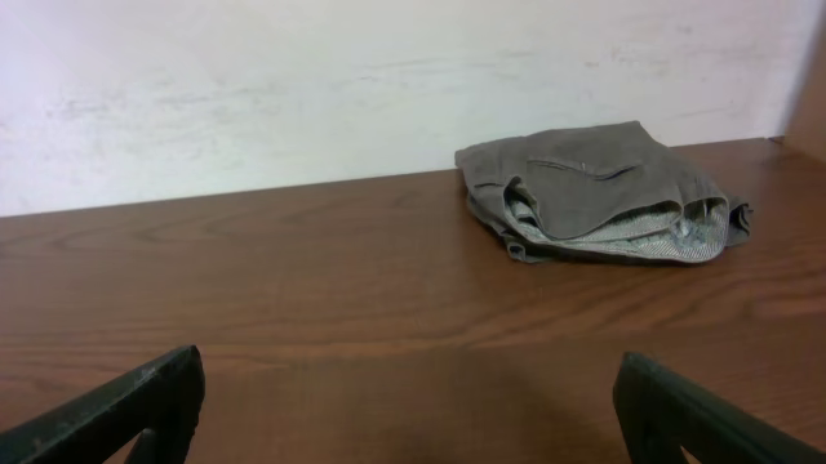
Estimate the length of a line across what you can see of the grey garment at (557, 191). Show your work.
True size: about 22.1 cm
Endpoints: (468, 191), (721, 193)
Apparent size = sqrt((721 - 468)^2 + (193 - 191)^2) = 253 px
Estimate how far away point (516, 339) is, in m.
0.326
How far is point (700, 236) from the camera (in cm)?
36.4
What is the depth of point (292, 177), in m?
0.623
